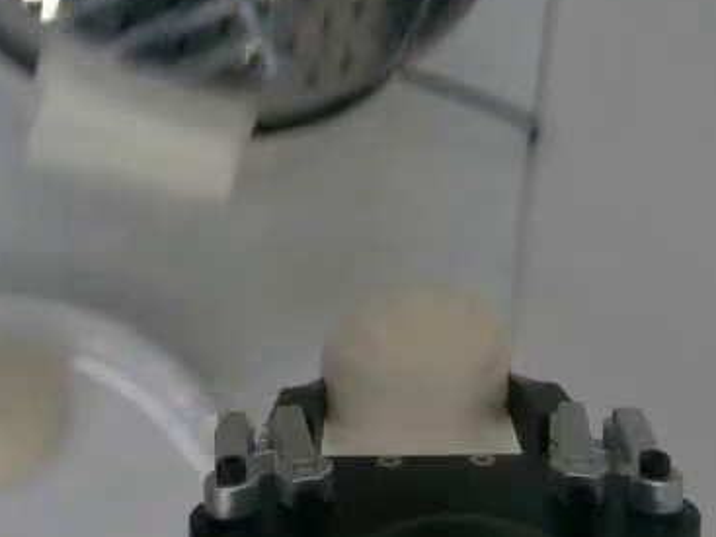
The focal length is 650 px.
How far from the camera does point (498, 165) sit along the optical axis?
22.00 inches

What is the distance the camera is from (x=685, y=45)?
0.644 meters

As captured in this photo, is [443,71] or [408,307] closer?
[408,307]

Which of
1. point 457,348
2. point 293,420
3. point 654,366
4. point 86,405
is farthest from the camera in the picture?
point 654,366

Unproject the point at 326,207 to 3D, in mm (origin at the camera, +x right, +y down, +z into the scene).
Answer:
(-24, -47, 497)

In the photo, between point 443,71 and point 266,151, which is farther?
point 443,71

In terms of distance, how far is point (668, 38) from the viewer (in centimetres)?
63.5

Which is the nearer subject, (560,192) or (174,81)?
(174,81)

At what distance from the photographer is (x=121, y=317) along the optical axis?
437mm

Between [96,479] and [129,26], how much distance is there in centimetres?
27.8

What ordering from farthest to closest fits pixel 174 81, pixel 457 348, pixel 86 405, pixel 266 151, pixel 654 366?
pixel 654 366, pixel 266 151, pixel 86 405, pixel 174 81, pixel 457 348

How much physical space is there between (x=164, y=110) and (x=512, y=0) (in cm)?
42.4

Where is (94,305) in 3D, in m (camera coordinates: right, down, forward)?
(-0.173, 0.024, 0.432)

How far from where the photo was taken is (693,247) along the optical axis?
62.6cm

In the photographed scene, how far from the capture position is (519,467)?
6.32 inches

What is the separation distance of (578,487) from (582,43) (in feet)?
1.769

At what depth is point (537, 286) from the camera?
0.555m

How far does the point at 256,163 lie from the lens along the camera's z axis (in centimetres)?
48.0

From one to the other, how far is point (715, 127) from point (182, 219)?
0.546 meters

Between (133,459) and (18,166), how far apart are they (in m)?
0.203

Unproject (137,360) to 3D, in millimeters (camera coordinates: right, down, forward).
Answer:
(-140, 58, 419)

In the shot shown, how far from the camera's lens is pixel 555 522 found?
0.469 feet

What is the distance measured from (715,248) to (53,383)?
23.85 inches
